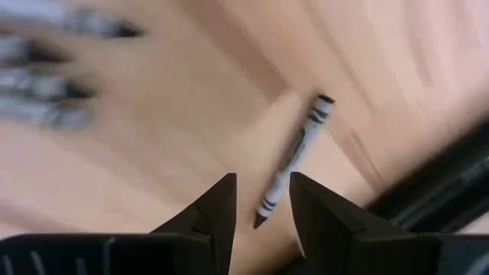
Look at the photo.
(1) How far in the gripper's pointing direction does the silver-grey crayon at (x=294, y=159) lie beyond the fingertips? No need to be exact.
Solution: 3 centimeters
(2) does the gripper's pointing line pass within 4 centimeters of the silver-grey crayon at (x=294, y=159)
Reply YES or NO.
Solution: YES
